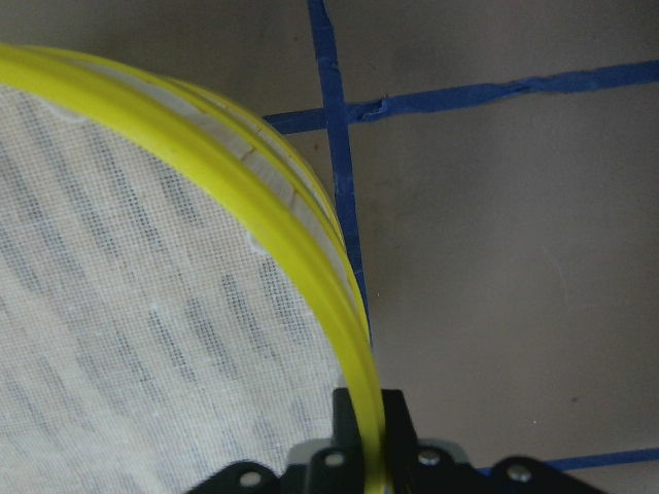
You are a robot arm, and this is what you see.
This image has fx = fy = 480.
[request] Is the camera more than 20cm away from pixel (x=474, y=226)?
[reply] Yes.
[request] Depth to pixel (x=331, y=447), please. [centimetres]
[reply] Approx. 11.8cm.
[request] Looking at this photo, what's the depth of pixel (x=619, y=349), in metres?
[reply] Approx. 0.281m.
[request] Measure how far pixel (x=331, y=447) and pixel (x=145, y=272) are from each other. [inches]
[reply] Approx. 3.2in.
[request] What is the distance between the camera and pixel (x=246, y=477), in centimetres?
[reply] Approx. 10.4cm.
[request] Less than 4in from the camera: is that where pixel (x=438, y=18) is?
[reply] No.
